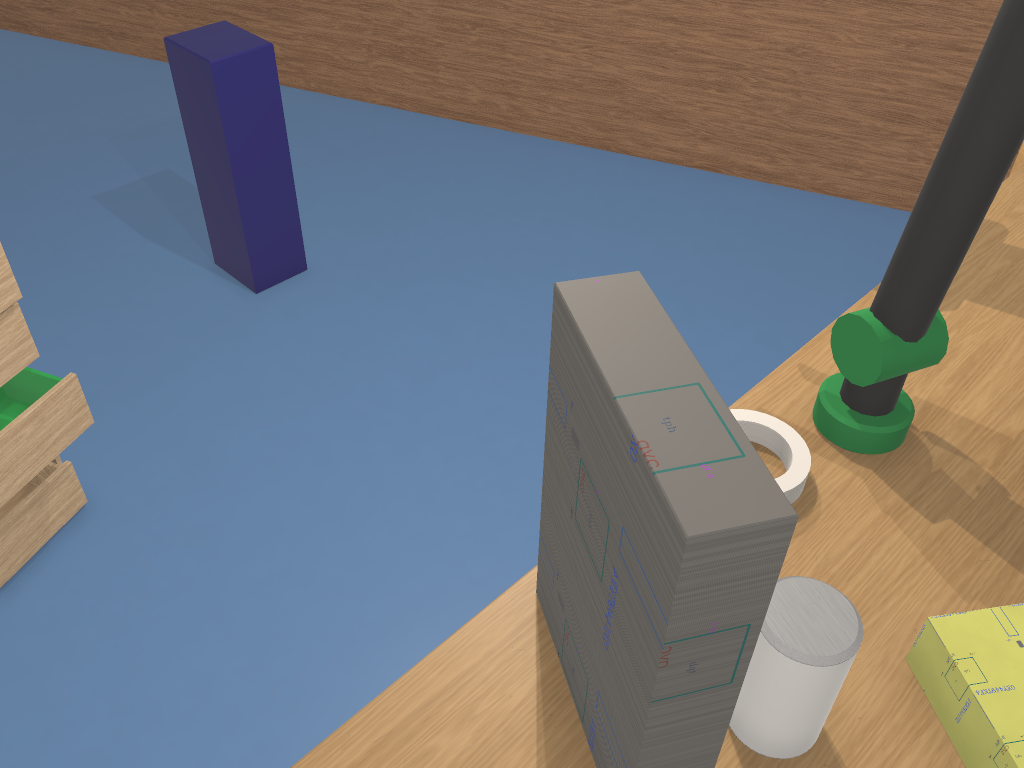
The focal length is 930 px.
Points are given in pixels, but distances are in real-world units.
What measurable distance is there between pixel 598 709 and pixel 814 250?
7.887 ft

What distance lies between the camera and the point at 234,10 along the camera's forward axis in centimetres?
345.0

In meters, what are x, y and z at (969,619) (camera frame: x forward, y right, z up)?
(0.656, 0.323, -0.167)

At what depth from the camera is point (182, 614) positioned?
1762 millimetres

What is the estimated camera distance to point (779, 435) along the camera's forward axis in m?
0.841

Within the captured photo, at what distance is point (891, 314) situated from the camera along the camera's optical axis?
773 millimetres

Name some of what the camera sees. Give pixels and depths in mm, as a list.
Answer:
- box (649, 530): 442 mm

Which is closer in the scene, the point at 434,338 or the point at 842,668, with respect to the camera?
the point at 842,668

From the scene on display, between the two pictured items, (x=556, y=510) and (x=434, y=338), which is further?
(x=434, y=338)

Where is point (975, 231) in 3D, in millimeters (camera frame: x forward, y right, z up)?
(711, 355, 117)

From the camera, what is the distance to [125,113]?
132.67 inches

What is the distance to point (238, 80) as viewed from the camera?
2189 millimetres

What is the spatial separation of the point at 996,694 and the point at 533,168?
2.678m

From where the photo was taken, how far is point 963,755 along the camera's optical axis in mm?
632

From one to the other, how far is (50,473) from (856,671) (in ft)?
5.664

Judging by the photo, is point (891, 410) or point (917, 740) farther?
point (891, 410)

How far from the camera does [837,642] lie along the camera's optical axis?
0.562 metres

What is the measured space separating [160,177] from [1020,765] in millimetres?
2990
